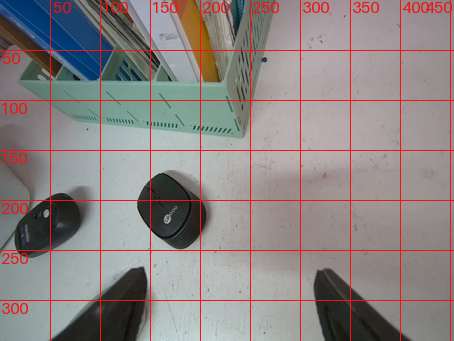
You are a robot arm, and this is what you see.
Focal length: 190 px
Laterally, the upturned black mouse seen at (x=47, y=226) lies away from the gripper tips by 24 centimetres to the left.
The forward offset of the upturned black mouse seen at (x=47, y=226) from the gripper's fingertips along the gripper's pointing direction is 13 centimetres.
